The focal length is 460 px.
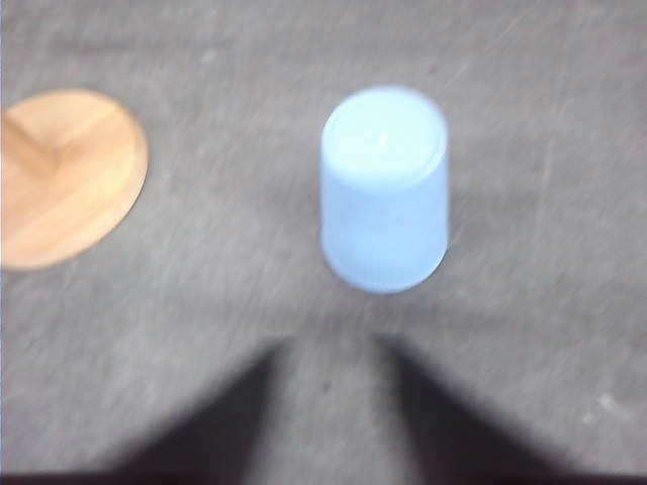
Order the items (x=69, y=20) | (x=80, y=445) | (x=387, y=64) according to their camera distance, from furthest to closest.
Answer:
(x=69, y=20), (x=387, y=64), (x=80, y=445)

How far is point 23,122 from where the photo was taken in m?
0.36

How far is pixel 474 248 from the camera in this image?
0.979 ft

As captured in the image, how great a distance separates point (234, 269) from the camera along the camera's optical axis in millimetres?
308

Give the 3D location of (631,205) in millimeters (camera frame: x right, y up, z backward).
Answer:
(195, 23, -299)

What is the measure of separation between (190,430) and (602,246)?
28.9cm

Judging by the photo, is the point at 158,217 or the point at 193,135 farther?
the point at 193,135

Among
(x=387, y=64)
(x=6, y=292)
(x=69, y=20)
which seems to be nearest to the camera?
(x=6, y=292)

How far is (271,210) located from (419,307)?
12.2 centimetres

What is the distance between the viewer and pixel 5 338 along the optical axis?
0.994 ft

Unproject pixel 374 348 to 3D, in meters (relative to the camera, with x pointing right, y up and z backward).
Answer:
(0.026, -0.065, -0.279)

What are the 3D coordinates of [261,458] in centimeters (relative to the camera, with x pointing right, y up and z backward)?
(-1.3, -4.1, -8.7)

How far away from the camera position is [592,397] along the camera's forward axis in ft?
0.84

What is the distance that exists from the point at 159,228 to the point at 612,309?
0.30 metres

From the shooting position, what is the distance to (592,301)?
278mm

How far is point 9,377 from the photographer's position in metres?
0.29

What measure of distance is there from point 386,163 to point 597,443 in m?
0.19

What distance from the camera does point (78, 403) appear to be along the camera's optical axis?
281mm

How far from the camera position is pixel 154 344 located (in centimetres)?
29.2

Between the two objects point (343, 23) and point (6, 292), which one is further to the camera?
point (343, 23)

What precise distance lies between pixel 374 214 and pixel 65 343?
22.4 cm

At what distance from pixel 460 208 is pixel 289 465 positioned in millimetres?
192

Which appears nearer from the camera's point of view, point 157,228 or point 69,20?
point 157,228
